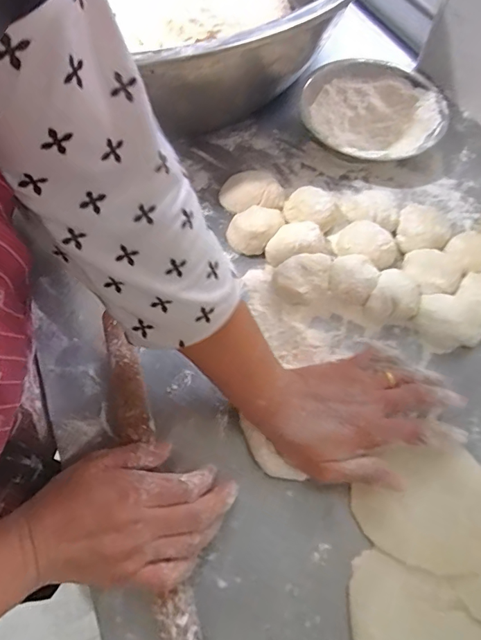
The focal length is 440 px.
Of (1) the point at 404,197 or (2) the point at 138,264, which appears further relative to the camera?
(1) the point at 404,197

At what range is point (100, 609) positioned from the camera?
14.09 inches

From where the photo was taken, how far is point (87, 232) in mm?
241

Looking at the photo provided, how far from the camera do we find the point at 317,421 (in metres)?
0.371

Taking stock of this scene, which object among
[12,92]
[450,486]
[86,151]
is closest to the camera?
[12,92]

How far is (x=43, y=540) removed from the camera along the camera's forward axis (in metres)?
0.324

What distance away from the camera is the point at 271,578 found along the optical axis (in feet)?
1.215

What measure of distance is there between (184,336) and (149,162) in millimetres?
124

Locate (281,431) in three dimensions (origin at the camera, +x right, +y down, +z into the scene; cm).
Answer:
(3.2, 8.6, 37.1)

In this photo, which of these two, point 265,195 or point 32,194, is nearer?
point 32,194

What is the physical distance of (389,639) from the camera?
1.145 feet

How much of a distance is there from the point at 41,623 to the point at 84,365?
2.955ft

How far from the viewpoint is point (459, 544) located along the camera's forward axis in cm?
36.8

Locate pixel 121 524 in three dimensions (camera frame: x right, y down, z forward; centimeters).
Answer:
(-8.4, 14.0, 33.1)

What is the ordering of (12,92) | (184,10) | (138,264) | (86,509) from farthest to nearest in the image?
(184,10) > (86,509) > (138,264) > (12,92)

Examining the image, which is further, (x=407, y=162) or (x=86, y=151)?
(x=407, y=162)

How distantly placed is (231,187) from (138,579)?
36.9cm

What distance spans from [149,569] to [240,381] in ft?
0.466

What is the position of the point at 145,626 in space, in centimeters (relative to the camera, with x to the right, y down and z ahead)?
(-7.0, 22.0, 35.6)

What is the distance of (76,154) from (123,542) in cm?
26.5

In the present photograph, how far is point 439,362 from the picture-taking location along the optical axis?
438 mm

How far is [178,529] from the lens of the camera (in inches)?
13.24

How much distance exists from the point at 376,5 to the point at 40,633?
1.486 metres
